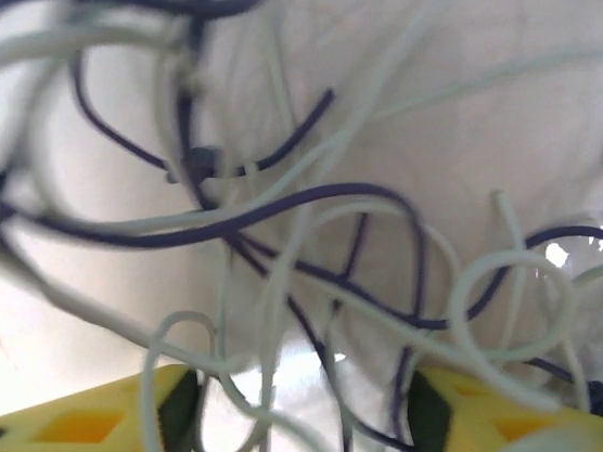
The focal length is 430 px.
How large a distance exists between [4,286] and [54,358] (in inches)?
0.85

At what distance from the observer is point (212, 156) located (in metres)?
0.08

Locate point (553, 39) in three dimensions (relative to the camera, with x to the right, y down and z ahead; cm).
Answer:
(4.2, -3.1, 7.0)

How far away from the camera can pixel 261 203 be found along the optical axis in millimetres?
84

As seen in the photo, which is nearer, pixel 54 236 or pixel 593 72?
pixel 593 72

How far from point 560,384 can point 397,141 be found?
60 millimetres

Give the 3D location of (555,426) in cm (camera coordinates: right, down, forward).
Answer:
(4.0, 3.2, 6.6)

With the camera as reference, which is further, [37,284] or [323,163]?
[37,284]

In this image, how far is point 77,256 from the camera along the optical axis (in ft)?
0.32

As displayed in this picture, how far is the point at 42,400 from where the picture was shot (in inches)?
4.42

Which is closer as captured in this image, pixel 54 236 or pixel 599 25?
pixel 599 25

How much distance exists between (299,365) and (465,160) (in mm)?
55

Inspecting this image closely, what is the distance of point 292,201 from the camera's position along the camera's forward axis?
78 mm

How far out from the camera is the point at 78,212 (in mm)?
93

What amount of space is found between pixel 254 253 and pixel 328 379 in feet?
0.11

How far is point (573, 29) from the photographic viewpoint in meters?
0.07

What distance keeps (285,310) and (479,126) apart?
5.2 cm

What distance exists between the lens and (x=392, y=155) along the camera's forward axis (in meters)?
0.08

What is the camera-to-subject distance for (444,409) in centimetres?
7.3

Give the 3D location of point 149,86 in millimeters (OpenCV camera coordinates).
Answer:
(-29, -27, 81)

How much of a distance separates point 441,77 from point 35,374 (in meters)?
0.12
